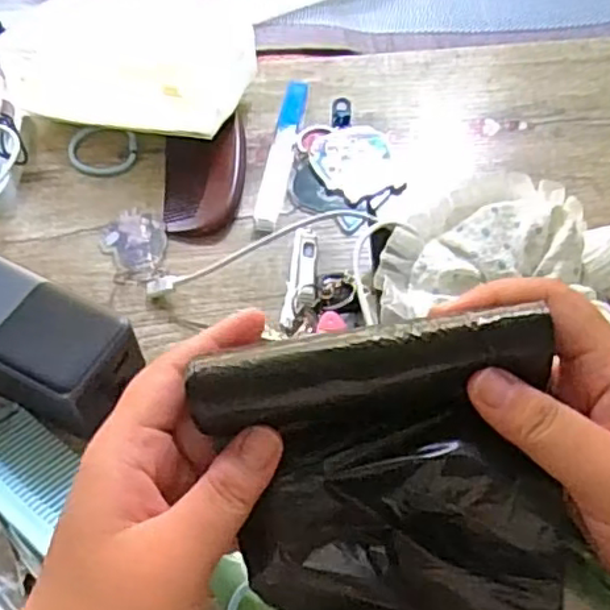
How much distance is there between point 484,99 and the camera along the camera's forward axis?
516mm

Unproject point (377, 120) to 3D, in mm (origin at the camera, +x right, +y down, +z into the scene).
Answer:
(49, -125, 508)

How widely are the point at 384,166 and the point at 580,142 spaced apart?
0.426 feet

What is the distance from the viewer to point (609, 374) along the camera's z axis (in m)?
0.257

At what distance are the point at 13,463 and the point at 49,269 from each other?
4.96 inches

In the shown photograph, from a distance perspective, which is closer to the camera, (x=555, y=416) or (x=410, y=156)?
(x=555, y=416)

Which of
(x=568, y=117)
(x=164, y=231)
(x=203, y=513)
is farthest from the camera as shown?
(x=568, y=117)

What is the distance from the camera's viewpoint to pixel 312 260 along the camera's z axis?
1.395 ft

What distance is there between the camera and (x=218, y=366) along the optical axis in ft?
0.820

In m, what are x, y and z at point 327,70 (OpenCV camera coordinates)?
(0.016, -0.169, 0.537)

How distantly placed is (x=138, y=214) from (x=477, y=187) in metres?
0.205

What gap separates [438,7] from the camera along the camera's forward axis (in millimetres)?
883

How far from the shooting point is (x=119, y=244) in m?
0.447

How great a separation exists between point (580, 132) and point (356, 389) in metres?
0.321

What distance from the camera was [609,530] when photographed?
24.7 centimetres

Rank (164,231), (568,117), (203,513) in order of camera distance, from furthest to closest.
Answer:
(568,117), (164,231), (203,513)

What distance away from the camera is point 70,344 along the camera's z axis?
1.152ft

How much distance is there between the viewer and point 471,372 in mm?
259

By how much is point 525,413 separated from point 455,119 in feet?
0.991

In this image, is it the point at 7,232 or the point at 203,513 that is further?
the point at 7,232

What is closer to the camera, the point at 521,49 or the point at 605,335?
the point at 605,335

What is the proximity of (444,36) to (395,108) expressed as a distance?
38.5cm

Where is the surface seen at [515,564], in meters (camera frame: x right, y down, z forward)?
(0.078, 0.096, 0.273)
